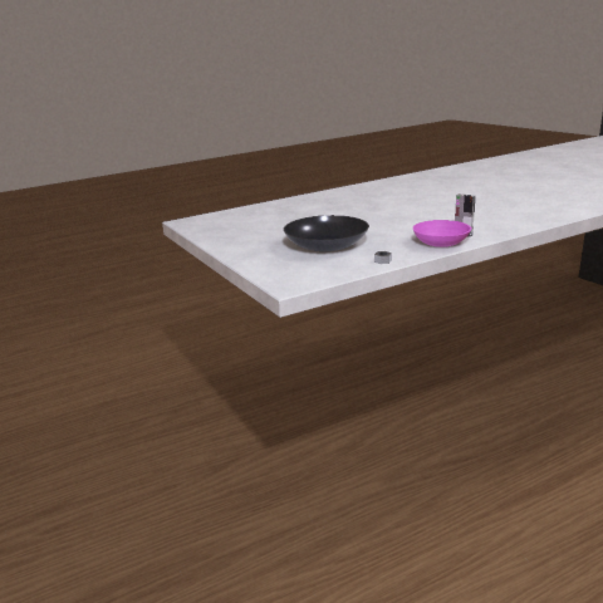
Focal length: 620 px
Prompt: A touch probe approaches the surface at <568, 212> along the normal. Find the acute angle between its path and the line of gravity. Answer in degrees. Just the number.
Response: 0

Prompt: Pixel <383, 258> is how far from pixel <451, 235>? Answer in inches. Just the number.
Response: 5.1

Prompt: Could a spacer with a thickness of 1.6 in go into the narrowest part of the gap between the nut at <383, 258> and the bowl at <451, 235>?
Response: yep

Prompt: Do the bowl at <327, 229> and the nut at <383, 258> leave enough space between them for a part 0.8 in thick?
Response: yep

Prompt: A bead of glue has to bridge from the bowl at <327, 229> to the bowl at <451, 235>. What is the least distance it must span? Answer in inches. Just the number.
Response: 3.0

